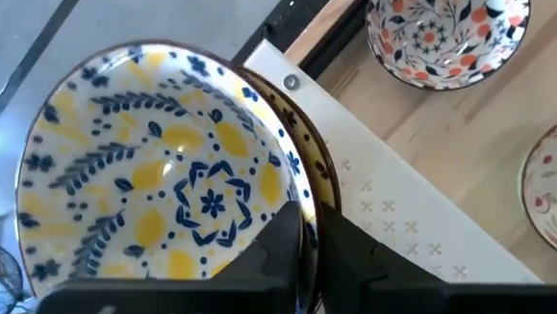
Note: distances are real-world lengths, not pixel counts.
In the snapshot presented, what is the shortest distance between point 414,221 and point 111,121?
15.3cm

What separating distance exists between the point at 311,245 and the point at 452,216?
10.7 cm

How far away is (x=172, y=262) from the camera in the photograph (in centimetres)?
14.1

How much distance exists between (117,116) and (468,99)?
0.300 meters

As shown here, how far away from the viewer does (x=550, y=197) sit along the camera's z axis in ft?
0.905

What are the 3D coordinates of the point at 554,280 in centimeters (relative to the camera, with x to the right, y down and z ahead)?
(25.2, 11.3, 27.6)

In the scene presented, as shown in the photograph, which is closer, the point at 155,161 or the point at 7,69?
the point at 155,161

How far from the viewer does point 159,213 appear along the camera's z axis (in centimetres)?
14.6

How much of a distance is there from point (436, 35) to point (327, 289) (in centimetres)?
29.4

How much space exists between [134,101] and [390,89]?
256 mm

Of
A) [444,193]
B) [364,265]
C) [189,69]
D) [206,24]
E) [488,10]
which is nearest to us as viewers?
[364,265]

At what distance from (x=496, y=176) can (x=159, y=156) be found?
0.299m

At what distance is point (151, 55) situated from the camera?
104 mm

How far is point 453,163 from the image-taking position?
0.976ft

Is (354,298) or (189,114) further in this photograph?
(189,114)

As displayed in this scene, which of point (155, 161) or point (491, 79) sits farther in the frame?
point (491, 79)

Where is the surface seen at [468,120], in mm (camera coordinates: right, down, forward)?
(181, -34, 295)

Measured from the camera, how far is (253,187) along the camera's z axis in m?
0.134

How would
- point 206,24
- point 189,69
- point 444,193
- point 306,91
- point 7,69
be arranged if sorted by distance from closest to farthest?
point 189,69
point 306,91
point 444,193
point 206,24
point 7,69

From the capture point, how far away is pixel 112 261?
0.137 m

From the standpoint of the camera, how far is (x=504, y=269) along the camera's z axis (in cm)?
15.1

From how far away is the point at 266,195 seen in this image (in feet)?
0.427

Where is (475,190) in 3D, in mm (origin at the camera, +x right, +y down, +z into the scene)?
(189, 32, 293)
